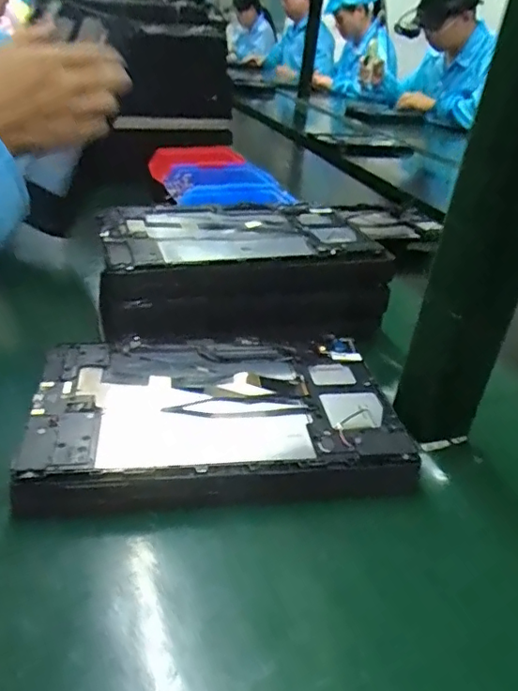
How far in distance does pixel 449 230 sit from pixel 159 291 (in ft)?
0.731

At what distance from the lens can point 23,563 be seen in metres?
0.287

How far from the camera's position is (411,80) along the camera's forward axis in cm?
224.3

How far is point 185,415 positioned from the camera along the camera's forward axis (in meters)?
0.371

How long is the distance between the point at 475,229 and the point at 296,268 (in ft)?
0.513

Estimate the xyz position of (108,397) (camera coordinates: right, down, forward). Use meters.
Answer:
(-0.103, 0.035, 0.378)

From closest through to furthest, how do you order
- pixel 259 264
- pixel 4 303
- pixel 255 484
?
pixel 255 484
pixel 259 264
pixel 4 303

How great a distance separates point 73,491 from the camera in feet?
1.016

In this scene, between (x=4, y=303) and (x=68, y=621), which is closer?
(x=68, y=621)

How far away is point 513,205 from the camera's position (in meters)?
0.320

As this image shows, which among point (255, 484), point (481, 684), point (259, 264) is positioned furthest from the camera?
point (259, 264)

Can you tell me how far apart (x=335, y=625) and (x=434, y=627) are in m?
0.049

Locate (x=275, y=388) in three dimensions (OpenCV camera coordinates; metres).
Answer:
(0.012, 0.031, 0.399)

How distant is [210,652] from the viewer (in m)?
0.255

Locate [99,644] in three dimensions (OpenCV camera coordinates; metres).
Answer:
(-0.072, 0.135, 0.251)

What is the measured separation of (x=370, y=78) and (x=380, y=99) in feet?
0.359

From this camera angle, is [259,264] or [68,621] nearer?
[68,621]

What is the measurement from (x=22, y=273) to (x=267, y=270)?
30.9 centimetres

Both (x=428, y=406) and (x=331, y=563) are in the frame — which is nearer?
(x=331, y=563)

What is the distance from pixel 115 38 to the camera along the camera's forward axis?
68.0 cm

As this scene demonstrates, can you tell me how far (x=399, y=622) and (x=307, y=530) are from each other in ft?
0.211

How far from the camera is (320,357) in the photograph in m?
0.441

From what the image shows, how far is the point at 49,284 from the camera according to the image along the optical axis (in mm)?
630
